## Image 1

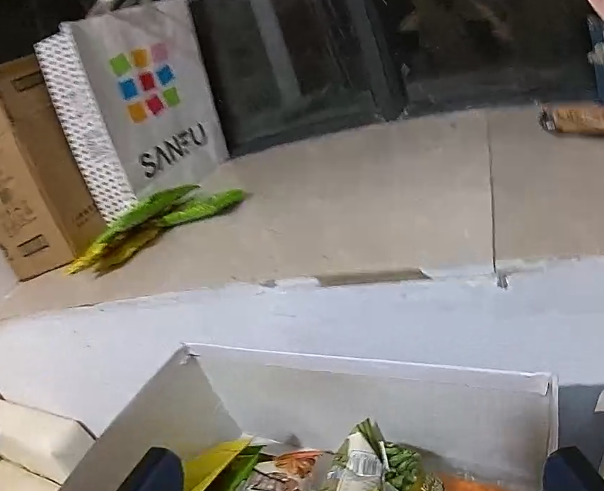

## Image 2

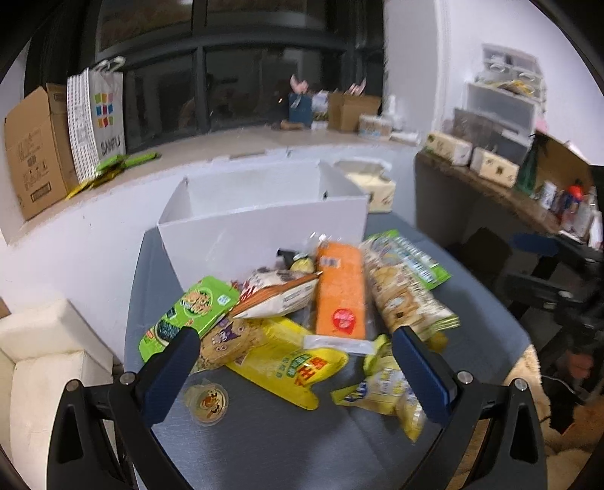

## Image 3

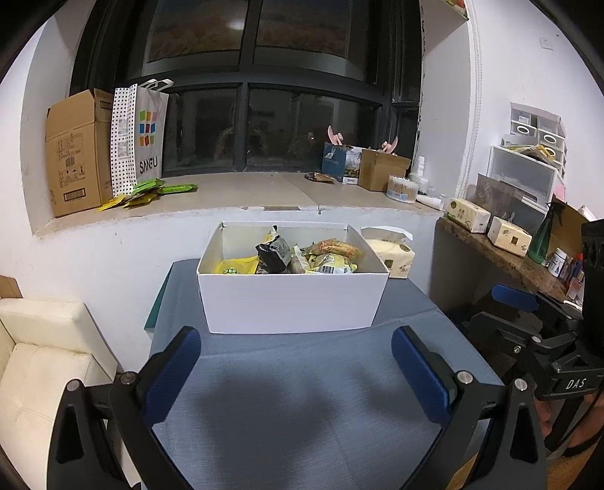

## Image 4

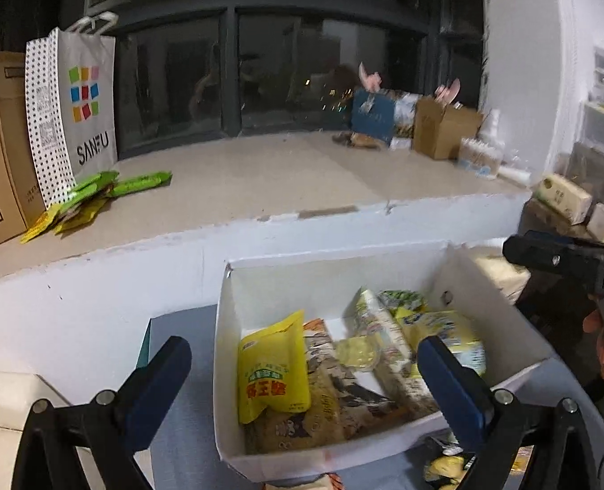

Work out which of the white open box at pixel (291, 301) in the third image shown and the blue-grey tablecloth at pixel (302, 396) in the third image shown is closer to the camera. The blue-grey tablecloth.
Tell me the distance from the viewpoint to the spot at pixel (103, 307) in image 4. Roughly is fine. 33 centimeters.
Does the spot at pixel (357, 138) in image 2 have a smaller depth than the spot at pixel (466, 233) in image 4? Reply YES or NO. NO.
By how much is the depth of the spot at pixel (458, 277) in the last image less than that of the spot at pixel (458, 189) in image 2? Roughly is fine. 57 centimeters.
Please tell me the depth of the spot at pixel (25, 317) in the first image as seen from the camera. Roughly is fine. 60 centimeters.
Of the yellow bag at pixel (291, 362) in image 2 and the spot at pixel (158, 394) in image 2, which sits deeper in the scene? The yellow bag at pixel (291, 362) in image 2.
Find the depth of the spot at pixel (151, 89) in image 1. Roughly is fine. 78 centimeters.
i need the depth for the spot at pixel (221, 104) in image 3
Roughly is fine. 82 centimeters.
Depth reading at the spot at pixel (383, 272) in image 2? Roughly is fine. 28 centimeters.
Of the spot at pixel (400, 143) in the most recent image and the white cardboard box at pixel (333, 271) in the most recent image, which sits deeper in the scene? The spot at pixel (400, 143) in the most recent image.
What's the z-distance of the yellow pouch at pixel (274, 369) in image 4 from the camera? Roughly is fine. 24 centimeters.
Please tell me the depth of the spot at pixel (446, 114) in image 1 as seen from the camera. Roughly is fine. 75 centimeters.
